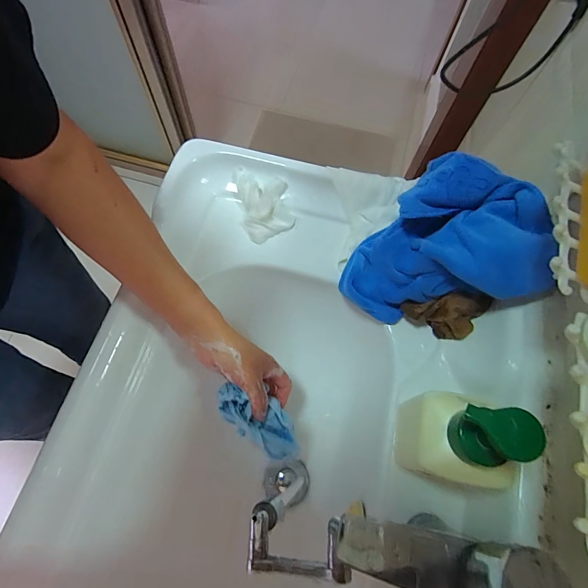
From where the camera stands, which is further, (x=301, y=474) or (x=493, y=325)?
(x=301, y=474)

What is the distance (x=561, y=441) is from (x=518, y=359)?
0.284 ft

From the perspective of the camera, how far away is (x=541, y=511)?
320 millimetres

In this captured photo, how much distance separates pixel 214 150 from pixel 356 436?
0.45 meters

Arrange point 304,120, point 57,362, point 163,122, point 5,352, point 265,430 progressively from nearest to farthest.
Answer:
point 265,430, point 5,352, point 57,362, point 163,122, point 304,120

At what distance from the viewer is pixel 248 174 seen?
513mm

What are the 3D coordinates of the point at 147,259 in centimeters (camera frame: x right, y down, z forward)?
(-14.9, -3.5, 37.0)

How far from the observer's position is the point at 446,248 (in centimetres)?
38.6

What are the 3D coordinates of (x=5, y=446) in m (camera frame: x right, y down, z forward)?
(-0.919, 0.484, 1.152)

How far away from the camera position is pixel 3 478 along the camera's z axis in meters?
1.13

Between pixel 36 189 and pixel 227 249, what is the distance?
226 millimetres

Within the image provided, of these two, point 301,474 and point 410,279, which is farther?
point 301,474

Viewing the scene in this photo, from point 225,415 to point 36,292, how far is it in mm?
339

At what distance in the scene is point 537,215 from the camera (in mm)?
370

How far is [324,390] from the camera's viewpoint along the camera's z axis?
545 mm

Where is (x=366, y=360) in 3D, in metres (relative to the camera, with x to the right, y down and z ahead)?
(0.104, 0.096, 0.523)

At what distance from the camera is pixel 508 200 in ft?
1.27

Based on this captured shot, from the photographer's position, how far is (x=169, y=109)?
1.14 meters

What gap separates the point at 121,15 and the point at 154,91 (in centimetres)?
20.2

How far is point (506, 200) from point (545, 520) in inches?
12.03

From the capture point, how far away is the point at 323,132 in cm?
160.5

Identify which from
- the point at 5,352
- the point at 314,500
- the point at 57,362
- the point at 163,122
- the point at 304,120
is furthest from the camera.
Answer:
the point at 304,120

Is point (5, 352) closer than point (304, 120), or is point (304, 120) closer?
point (5, 352)
